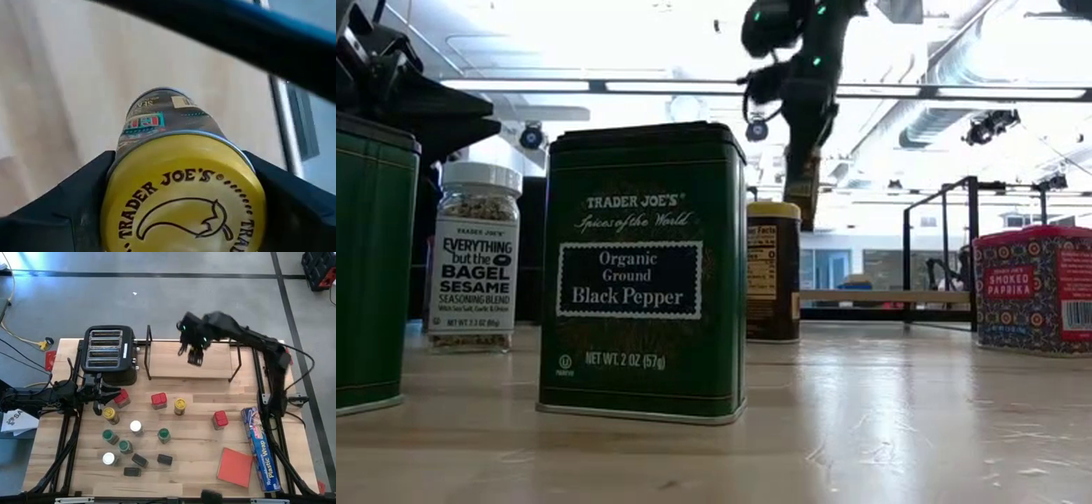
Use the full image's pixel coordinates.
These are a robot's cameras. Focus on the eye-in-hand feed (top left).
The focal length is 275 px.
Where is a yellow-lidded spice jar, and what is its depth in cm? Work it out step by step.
Location: (183, 191)
Edge pixels: (108, 177), (256, 177)
Span in pixels = 256 - 108 = 148 px
True span ≈ 4.3 cm
Distance from the camera = focal length · true span / span in pixels = 275 · 4.3 / 148 = 8.0 cm
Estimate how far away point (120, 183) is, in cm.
7.7
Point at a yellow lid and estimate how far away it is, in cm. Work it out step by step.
Location: (121, 194)
Edge pixels: (104, 200), (264, 200)
Span in pixels = 264 - 104 = 160 px
True span ≈ 4.5 cm
Distance from the camera = focal length · true span / span in pixels = 275 · 4.5 / 160 = 7.7 cm
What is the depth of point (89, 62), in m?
0.24
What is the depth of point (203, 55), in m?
0.26
